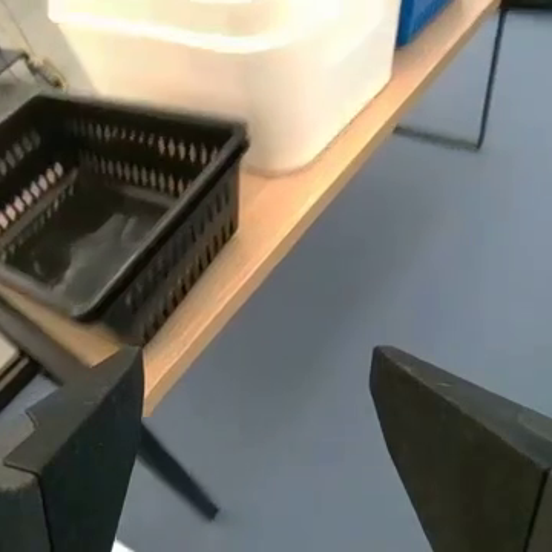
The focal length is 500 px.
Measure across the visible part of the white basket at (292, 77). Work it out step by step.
Actual size ≈ 18.5 cm
Edges: (94, 86), (382, 86)
Size in pixels = 382 − 94 = 288 px
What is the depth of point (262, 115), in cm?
24.9
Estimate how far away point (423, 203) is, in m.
0.45
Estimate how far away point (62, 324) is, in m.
0.23
